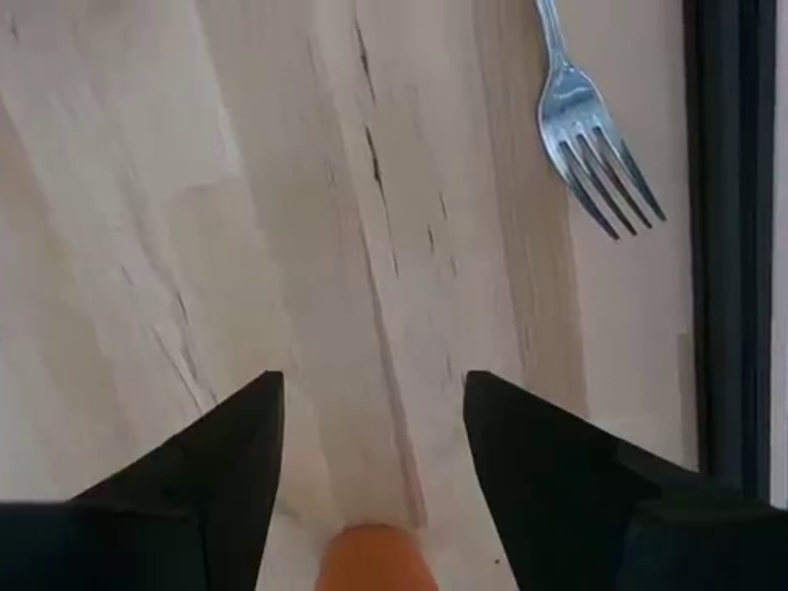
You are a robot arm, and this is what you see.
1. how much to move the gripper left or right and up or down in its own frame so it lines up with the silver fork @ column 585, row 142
right 9.7 cm, up 4.0 cm
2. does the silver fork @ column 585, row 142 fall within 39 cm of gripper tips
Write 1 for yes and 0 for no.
1
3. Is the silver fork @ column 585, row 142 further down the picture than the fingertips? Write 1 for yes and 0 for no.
0
